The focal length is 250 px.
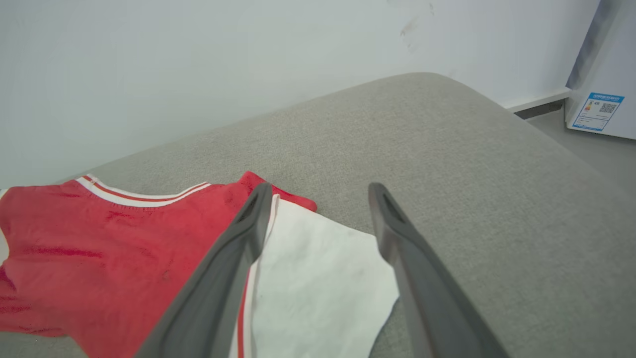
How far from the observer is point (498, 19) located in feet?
1.82

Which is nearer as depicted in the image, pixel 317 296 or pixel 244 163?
pixel 317 296

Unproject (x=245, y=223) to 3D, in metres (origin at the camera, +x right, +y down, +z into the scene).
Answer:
(-0.025, 0.016, 0.085)

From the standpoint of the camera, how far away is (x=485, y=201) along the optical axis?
214 mm

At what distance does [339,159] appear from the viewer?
0.28m

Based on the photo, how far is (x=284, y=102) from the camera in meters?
0.61

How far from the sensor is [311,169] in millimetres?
280

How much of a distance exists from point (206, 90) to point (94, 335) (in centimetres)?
51.5

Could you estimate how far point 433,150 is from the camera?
0.27m

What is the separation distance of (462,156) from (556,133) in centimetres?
72.8

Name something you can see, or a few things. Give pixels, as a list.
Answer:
- blue label (598, 111)

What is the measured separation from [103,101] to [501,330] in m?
0.78

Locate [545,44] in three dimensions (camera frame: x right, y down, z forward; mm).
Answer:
(615, -353, 614)

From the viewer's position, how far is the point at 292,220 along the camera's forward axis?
22.0 centimetres

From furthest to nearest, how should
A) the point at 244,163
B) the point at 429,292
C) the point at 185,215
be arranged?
the point at 244,163 > the point at 185,215 > the point at 429,292

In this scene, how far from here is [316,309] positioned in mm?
178

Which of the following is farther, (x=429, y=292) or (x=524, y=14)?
(x=524, y=14)

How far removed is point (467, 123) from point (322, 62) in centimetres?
37.9
